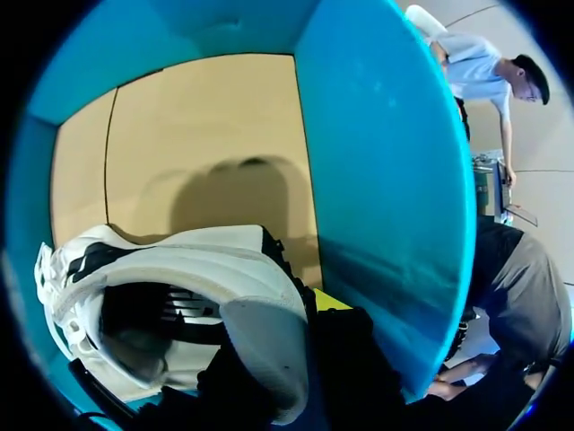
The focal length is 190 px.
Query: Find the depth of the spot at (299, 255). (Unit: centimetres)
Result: roughly 16.9 cm
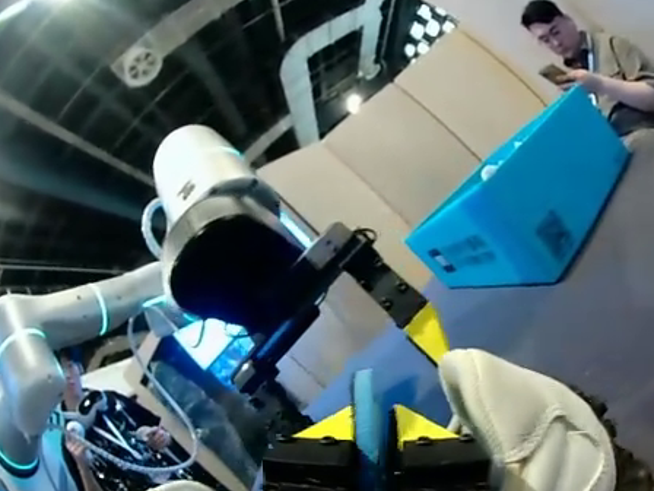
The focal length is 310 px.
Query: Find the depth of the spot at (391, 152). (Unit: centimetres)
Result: roughly 234.9 cm
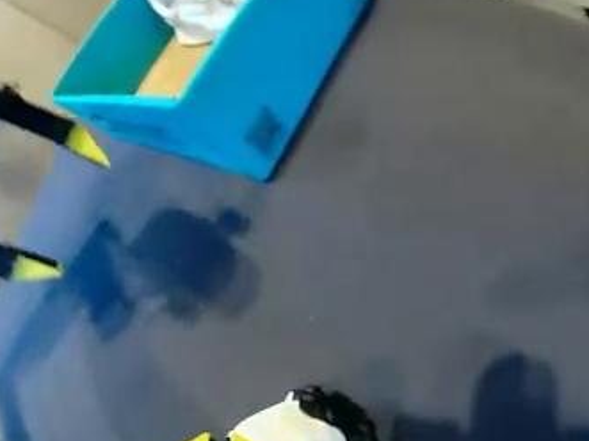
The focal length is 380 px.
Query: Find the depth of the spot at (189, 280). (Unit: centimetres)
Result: roughly 39.0 cm
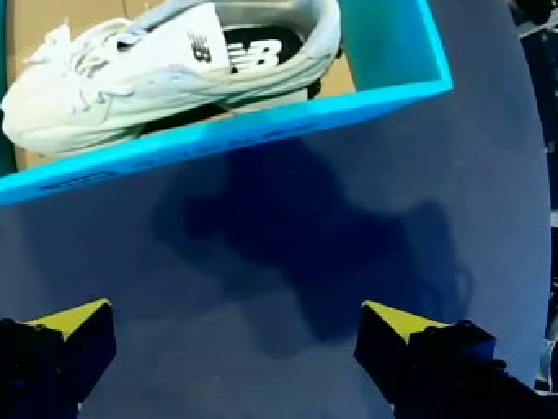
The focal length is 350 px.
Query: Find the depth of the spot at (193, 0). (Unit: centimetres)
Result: roughly 19.2 cm
